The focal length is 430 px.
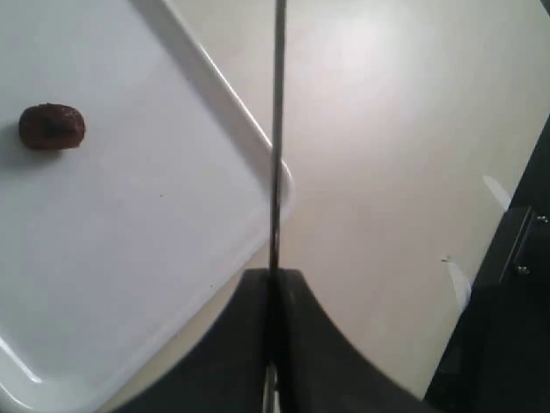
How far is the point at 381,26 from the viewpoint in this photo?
405 mm

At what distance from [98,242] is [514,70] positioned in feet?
1.76

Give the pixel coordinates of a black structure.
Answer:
(519, 301)

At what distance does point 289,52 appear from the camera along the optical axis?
33.0 cm

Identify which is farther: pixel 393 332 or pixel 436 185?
pixel 436 185

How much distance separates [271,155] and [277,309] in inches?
7.65

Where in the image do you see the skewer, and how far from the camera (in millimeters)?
[277, 126], 296 millimeters

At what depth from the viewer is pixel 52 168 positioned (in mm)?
215

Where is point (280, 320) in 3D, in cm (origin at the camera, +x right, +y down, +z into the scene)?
(0.1, 2.5, 9.8)

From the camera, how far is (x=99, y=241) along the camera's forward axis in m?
0.22

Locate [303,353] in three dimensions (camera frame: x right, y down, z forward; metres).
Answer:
(0.005, 0.026, 0.078)

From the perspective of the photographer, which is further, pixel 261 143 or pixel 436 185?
pixel 436 185

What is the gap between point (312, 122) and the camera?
0.33 m

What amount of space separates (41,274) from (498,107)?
1.593 feet

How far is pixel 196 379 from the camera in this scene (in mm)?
68

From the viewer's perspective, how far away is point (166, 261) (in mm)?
238

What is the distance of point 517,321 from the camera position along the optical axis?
1.218 ft

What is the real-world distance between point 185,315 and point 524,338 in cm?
29.5

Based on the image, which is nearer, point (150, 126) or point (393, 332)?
point (150, 126)
